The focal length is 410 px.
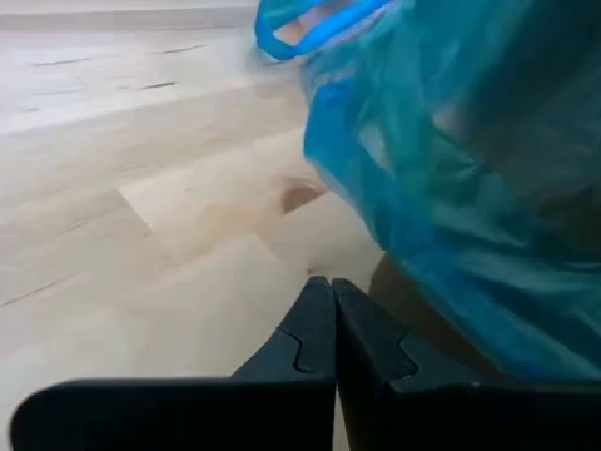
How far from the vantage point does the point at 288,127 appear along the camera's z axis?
0.23 metres

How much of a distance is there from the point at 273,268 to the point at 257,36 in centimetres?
17.8

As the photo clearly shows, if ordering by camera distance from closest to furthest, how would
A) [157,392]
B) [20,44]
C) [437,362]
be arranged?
[157,392], [437,362], [20,44]

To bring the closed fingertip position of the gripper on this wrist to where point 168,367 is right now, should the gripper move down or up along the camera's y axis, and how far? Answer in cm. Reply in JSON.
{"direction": "down", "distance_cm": 2.5}

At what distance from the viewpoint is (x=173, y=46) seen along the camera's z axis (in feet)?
0.81

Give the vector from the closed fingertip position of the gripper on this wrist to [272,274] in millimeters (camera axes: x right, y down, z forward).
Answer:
(-21, 0, 54)

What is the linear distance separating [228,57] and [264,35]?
0.03 m

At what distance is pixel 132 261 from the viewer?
0.479 feet

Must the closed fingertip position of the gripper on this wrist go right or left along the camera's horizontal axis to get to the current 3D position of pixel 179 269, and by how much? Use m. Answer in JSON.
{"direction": "left", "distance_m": 0.054}

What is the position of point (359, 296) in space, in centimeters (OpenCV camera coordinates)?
(1.4, 1.6, 9.4)

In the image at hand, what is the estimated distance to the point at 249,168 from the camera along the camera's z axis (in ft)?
0.65

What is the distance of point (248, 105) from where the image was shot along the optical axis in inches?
9.23

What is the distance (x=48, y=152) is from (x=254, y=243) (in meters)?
0.09

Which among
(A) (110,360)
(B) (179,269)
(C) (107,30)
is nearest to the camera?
(A) (110,360)

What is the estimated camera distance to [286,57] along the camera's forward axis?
26.8 centimetres

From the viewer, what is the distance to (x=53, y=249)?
13.8 cm

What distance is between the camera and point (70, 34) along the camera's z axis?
220mm

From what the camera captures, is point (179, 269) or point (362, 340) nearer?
point (362, 340)

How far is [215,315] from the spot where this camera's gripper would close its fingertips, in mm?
54

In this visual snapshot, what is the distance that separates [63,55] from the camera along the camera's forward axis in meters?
0.21

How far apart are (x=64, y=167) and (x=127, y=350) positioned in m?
0.08

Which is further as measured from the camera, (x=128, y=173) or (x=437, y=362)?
(x=128, y=173)

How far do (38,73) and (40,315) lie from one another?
0.13 meters

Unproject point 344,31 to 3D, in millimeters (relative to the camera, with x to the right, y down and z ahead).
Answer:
(29, -128, 269)

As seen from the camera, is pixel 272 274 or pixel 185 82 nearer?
pixel 272 274

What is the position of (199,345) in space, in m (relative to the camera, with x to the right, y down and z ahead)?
(-0.034, 0.040, 0.135)

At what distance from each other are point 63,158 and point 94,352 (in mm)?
86
